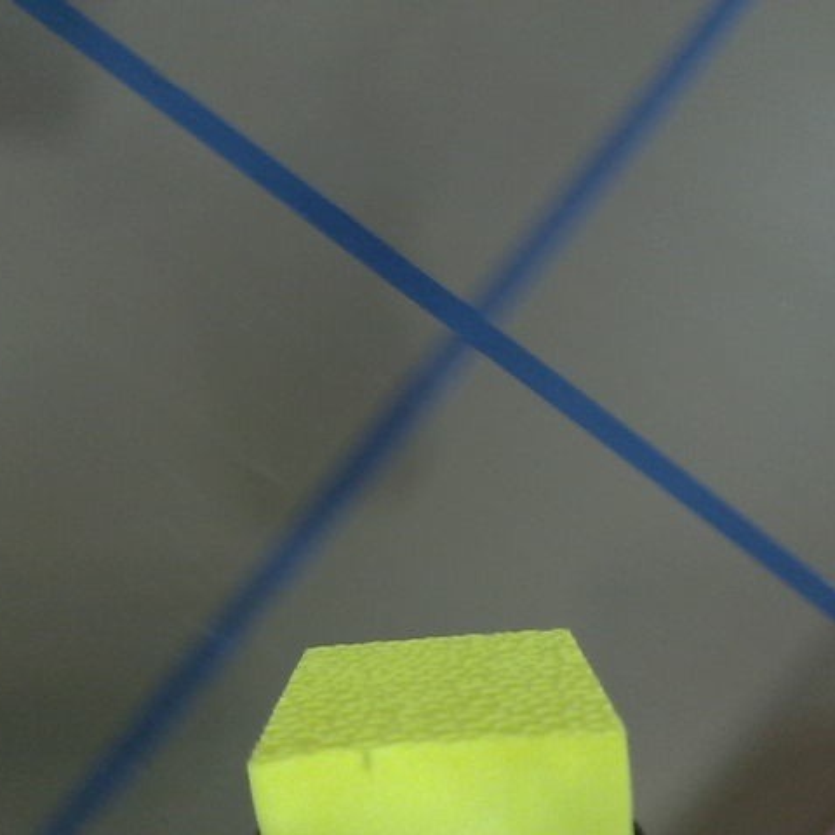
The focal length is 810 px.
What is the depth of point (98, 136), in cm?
25.6
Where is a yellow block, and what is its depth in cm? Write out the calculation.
Position in the image: (366, 766)
Endpoints: (265, 732), (623, 732)
Size in pixels = 623 - 265 = 358 px
Physical size ~ 5.2 cm
Depth = focal length * physical size / size in pixels = 810 * 5.2 / 358 = 11.8 cm
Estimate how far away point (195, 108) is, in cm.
25.6
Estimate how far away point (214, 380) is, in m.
0.260
